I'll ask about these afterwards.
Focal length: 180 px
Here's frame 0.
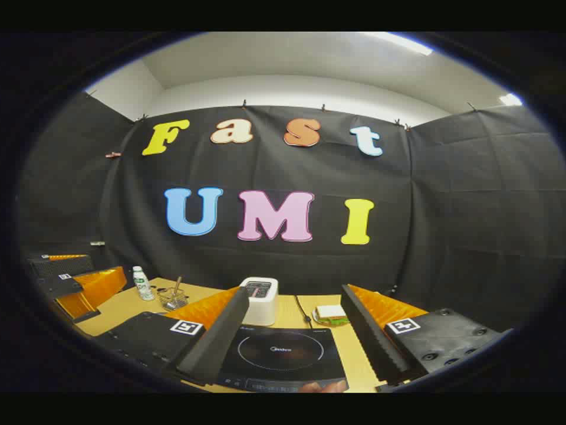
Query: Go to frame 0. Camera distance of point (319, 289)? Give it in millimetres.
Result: 839
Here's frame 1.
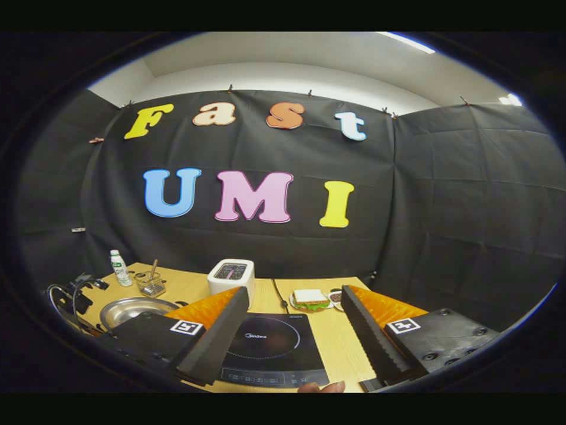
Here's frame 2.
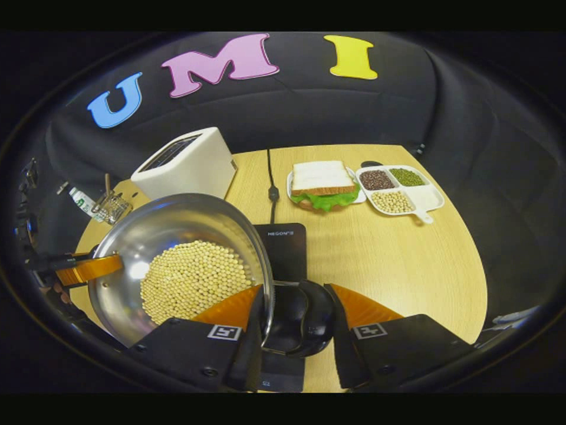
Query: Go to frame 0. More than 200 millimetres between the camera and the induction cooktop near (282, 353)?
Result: Yes.
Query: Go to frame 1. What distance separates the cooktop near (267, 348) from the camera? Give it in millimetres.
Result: 272
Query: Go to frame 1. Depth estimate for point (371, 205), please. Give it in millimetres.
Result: 889
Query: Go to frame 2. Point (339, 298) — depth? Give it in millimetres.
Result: 102
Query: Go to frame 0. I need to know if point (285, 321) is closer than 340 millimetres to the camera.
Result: No.
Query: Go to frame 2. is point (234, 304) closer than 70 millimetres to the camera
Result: No.
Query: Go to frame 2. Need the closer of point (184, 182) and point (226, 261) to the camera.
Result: point (226, 261)
